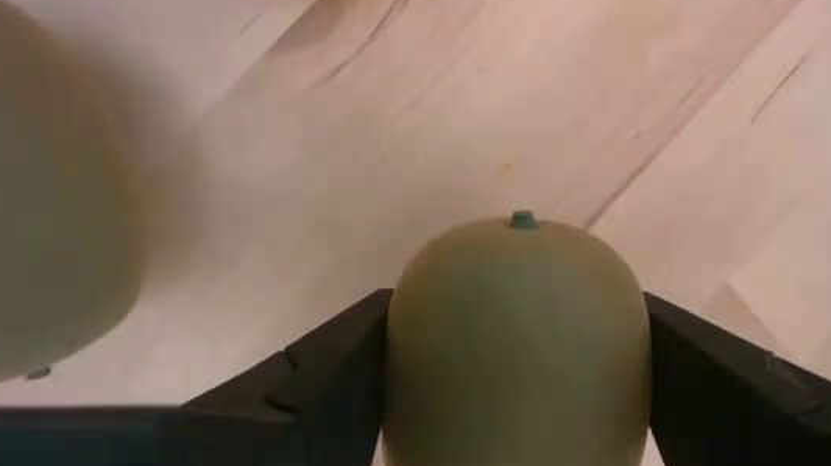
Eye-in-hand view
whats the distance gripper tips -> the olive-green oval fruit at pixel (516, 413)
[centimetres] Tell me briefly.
Distance is 3.3 cm.
